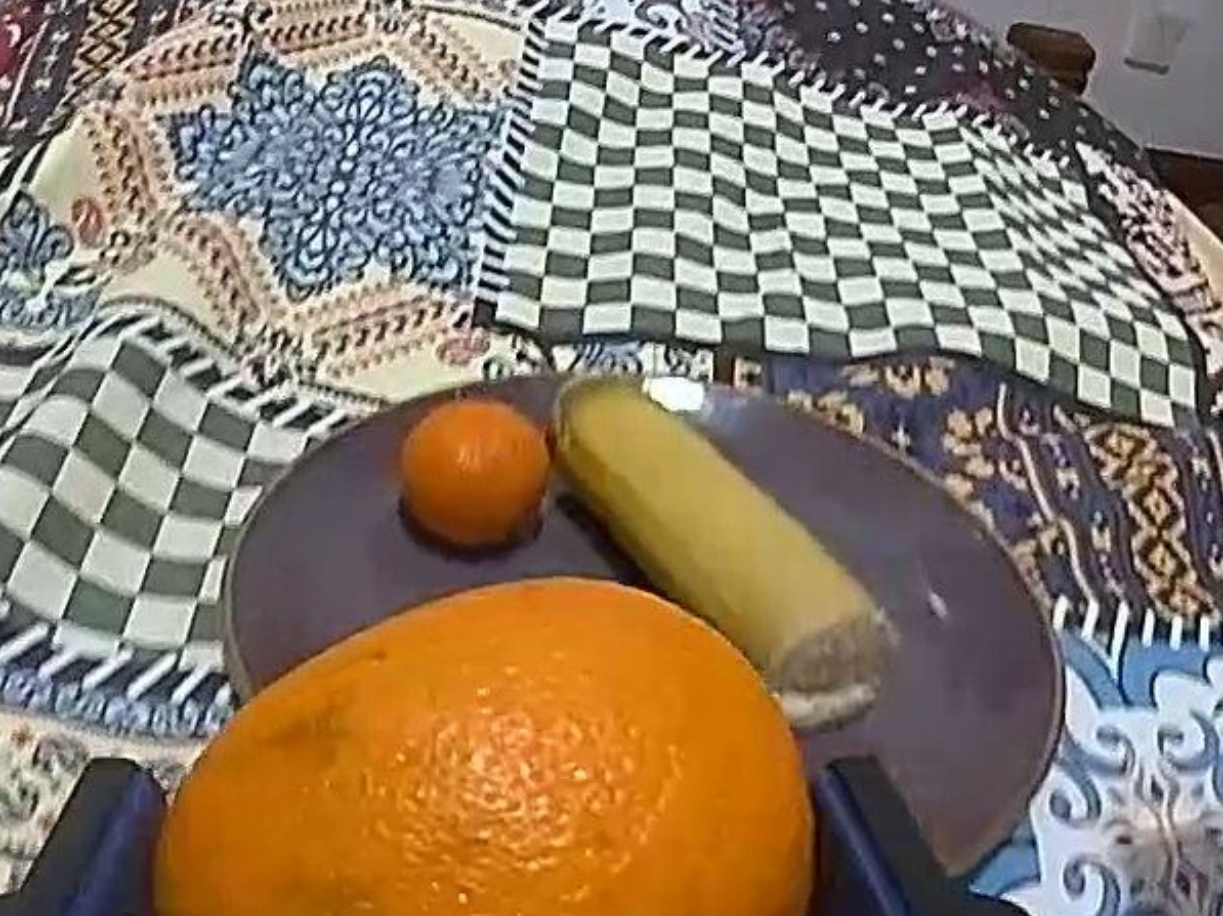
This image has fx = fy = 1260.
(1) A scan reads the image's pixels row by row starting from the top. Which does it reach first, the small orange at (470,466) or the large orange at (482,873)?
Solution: the small orange
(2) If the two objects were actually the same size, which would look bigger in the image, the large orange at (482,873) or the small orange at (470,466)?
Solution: the large orange
